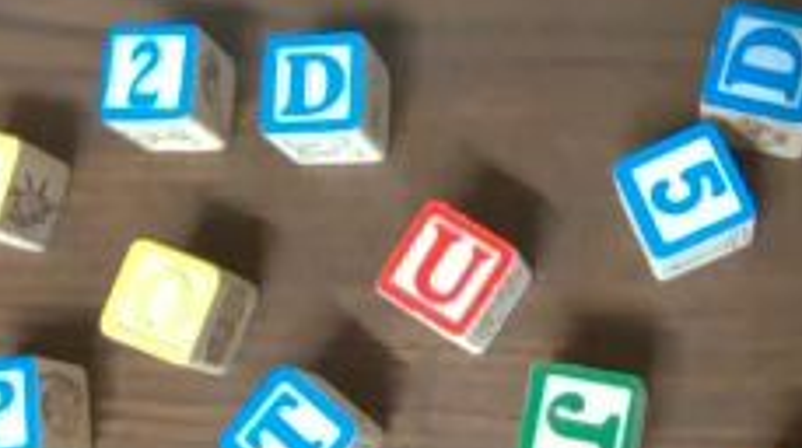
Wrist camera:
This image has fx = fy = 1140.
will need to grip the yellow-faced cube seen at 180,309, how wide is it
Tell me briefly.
I'd say 3.8 cm.
